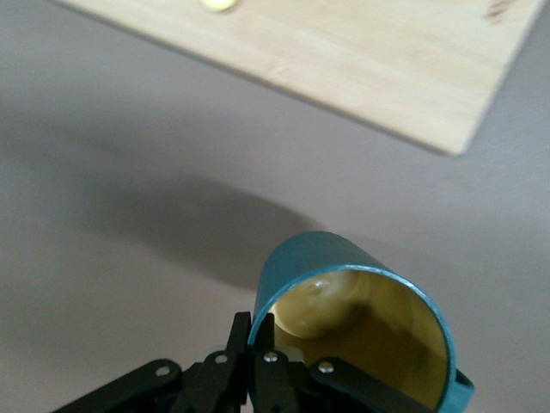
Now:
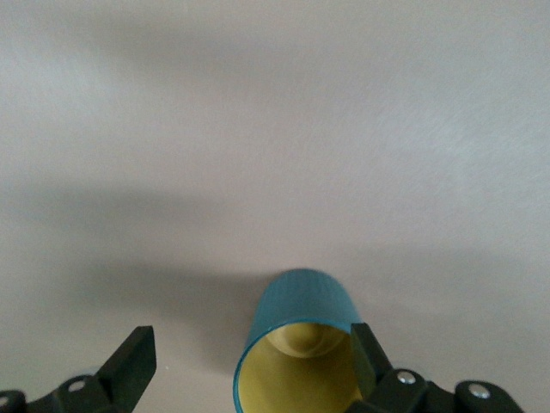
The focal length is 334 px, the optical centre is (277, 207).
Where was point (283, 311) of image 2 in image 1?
moved
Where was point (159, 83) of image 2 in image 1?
out of view
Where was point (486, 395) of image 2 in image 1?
on the gripper
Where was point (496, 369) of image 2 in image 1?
out of view
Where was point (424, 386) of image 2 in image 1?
on the gripper
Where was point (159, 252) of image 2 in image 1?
out of view
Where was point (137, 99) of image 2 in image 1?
out of view
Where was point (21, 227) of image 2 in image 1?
out of view
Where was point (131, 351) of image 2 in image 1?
on the gripper
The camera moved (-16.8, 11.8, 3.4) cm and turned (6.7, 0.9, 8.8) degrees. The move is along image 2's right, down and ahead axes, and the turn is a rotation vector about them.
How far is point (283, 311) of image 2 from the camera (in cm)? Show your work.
In image 1: it moved, so can't triangulate
Estimated depth ≈ 19.2 cm
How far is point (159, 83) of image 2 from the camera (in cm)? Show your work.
In image 1: out of view, so can't triangulate
Estimated depth ≈ 24.2 cm
